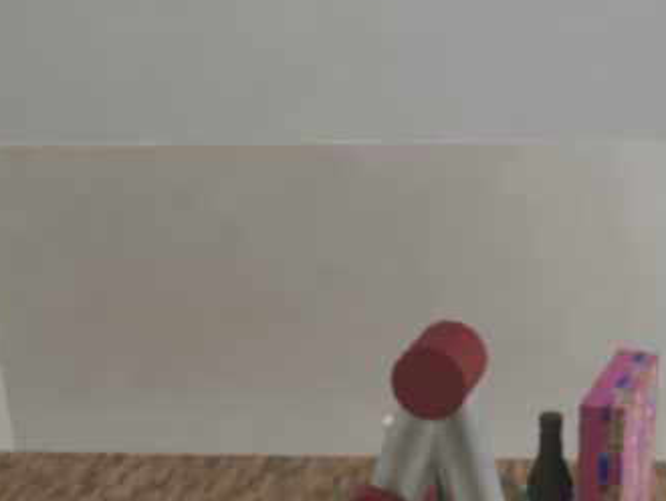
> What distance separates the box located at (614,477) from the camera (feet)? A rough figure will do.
4
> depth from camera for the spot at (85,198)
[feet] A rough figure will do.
6
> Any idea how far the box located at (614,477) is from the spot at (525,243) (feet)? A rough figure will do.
2
